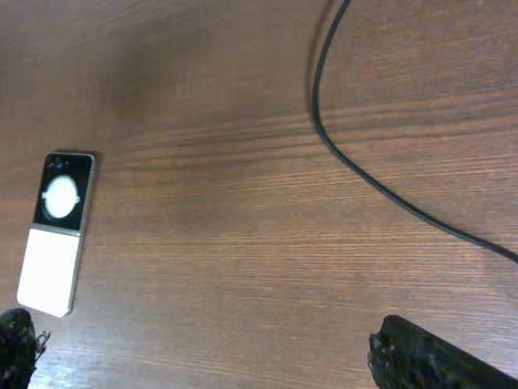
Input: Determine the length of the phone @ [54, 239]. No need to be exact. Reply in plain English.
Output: Somewhere around 169 mm.
